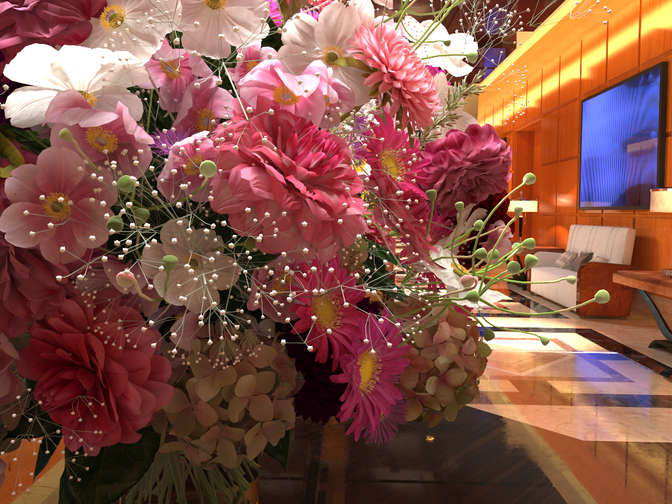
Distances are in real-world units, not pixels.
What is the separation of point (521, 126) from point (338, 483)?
35.2ft

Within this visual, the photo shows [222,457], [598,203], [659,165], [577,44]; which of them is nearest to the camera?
[222,457]

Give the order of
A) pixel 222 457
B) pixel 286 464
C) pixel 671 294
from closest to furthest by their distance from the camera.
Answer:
pixel 222 457 → pixel 286 464 → pixel 671 294

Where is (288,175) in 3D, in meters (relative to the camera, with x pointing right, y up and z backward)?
(-0.03, 0.03, -0.34)

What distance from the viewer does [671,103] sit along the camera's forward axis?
18.5ft

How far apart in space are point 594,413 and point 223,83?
0.82 metres

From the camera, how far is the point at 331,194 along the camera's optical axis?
1.16ft

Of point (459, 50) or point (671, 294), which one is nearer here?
point (459, 50)

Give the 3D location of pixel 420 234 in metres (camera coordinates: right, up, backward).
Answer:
(0.07, 0.00, -0.48)

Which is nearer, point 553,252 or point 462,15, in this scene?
point 462,15

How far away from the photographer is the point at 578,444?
32.0 inches

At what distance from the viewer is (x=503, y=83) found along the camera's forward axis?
11950 millimetres

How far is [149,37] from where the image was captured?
1.16 ft

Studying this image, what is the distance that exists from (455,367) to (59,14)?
0.40 meters

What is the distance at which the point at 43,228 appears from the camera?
0.33m

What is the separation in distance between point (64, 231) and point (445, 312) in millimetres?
321

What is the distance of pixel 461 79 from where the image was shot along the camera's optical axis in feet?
31.7

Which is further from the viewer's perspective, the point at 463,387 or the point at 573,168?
the point at 573,168

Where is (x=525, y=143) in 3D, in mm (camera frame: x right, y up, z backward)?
(3609, 1621, -11047)

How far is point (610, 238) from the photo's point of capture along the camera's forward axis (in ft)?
20.6

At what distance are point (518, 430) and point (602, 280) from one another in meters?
5.59

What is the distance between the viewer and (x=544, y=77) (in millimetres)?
9359

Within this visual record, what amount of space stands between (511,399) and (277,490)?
504mm
